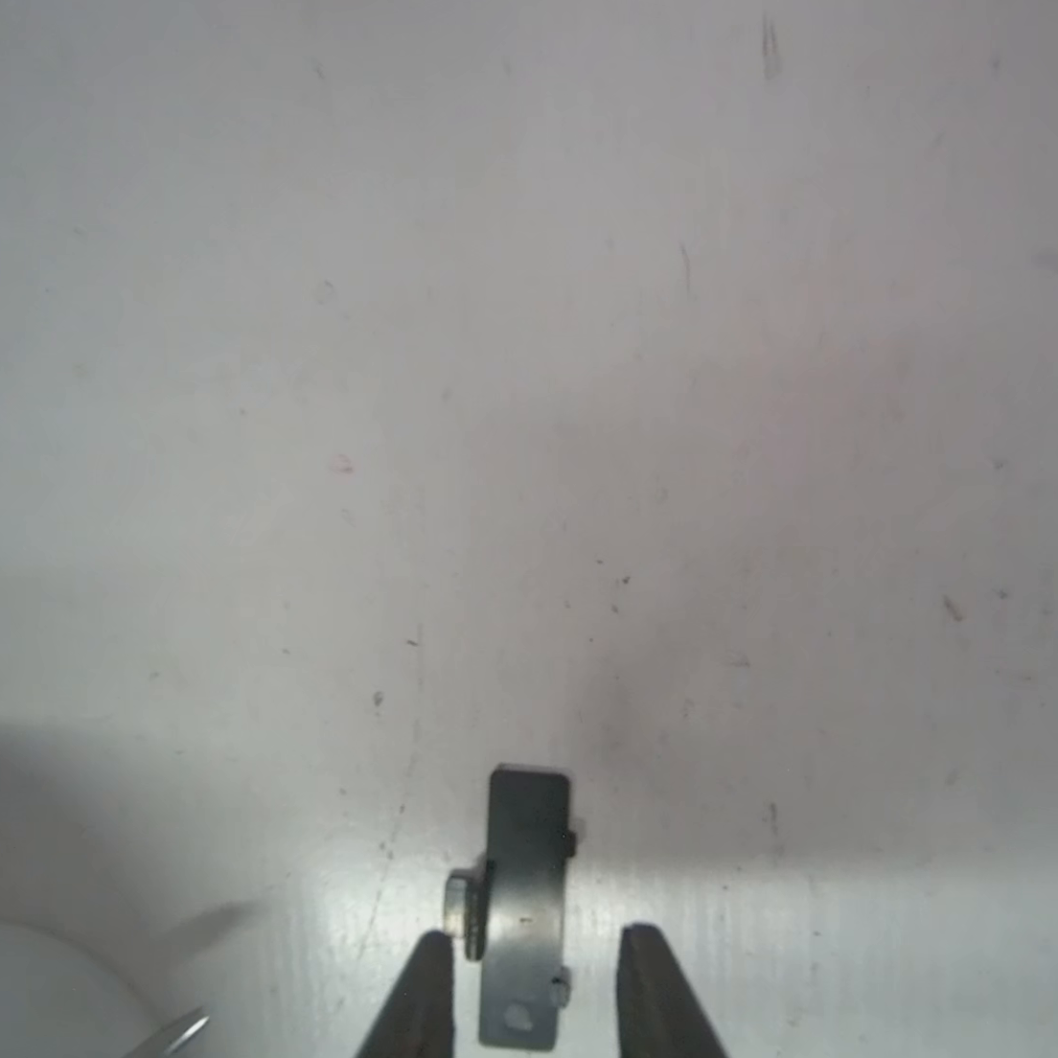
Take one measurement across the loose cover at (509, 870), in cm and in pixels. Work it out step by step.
True span ≈ 5.4 cm
Endpoints: (502, 1047), (514, 768)
Apparent span = √((514 - 502)² + (1047 - 768)²) = 279 px
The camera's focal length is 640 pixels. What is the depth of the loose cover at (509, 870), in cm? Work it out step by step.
Depth = focal length × true span / apparent span = 640 × 5.4 / 279 = 12.4 cm
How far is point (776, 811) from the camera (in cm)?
12.6
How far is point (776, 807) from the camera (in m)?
0.126
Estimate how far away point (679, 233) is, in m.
0.124
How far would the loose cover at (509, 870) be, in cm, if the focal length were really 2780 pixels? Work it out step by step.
Depth = focal length × true span / apparent span = 2780 × 5.4 / 279 = 53.8 cm
